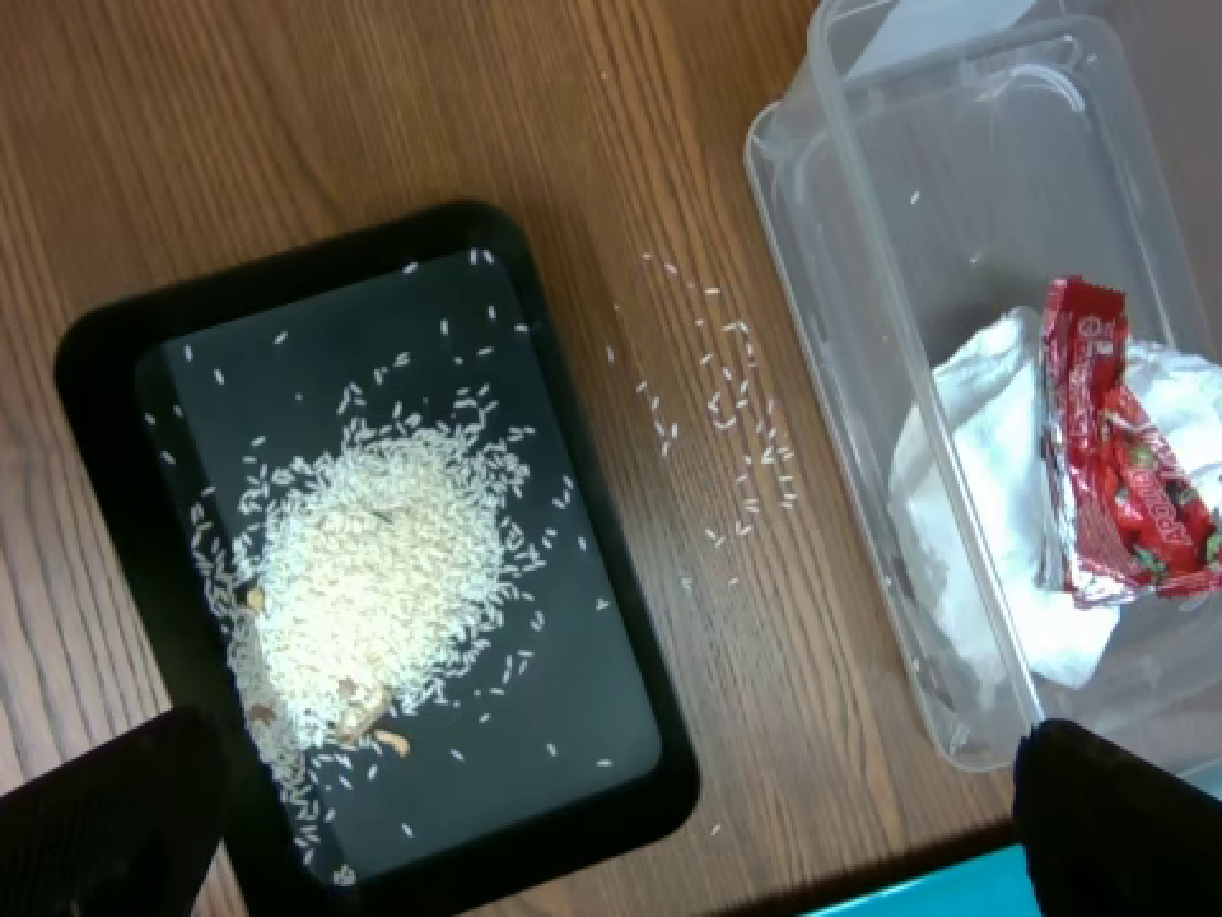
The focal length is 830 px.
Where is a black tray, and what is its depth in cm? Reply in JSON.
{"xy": [518, 813], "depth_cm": 36.9}
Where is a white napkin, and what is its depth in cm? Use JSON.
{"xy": [1210, 408], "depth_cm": 34.4}
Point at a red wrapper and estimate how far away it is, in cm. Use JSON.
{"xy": [1136, 538], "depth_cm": 33.2}
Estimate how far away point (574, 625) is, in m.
0.37
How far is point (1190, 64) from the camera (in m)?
0.35
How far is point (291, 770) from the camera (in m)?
0.36
